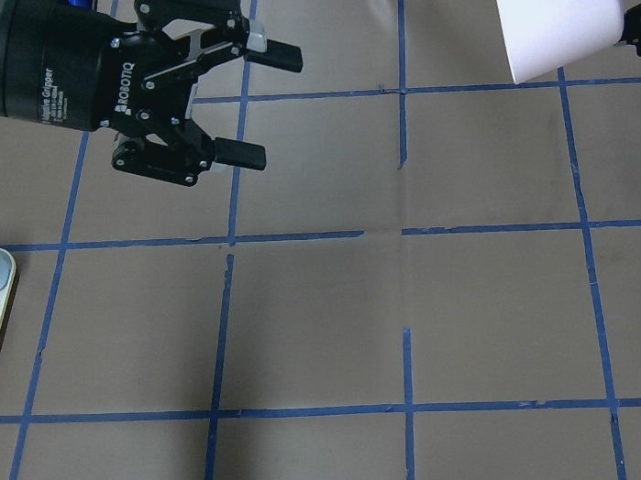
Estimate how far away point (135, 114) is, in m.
0.41
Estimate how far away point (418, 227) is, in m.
0.89
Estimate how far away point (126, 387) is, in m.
0.81
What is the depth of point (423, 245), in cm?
87.2
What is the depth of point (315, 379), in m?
0.81
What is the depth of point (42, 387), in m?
0.82
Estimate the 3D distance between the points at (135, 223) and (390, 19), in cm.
51.0
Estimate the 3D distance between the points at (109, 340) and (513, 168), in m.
0.60
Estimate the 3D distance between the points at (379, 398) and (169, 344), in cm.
28.4
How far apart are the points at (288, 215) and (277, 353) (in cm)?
19.6
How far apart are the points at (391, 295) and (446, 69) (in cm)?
37.8
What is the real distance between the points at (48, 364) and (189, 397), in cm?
19.8
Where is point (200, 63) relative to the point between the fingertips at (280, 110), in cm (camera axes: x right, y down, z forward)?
-3.8, -1.6, -5.9
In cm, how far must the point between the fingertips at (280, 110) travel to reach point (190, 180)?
8.5
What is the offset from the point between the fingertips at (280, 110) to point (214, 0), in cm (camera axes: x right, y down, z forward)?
-2.9, -5.3, -6.4
